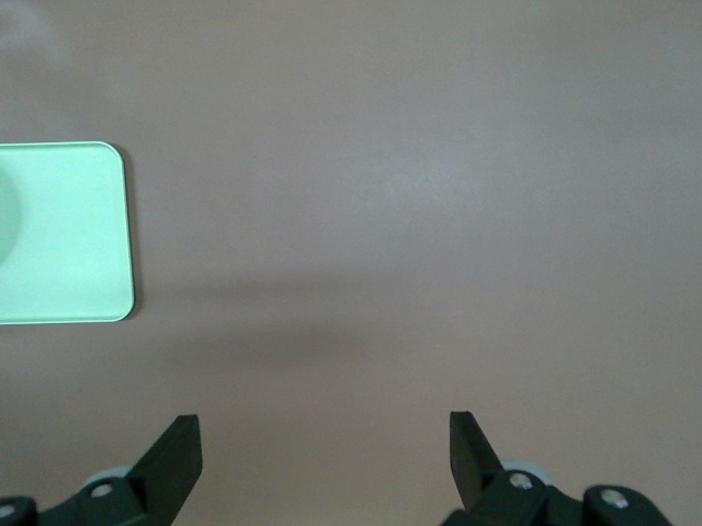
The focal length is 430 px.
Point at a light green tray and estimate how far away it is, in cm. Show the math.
Position in the image: (64, 227)
Edges: (62, 142), (67, 321)
Span in the image = sqrt((67 - 62)^2 + (321 - 142)^2) = 179 px
Actual span: about 26.6 cm
Depth = focal length * actual span / span in the image = 430 * 26.6 / 179 = 63.9 cm
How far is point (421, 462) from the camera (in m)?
0.663
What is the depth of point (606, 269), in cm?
62.6
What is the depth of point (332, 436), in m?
0.661
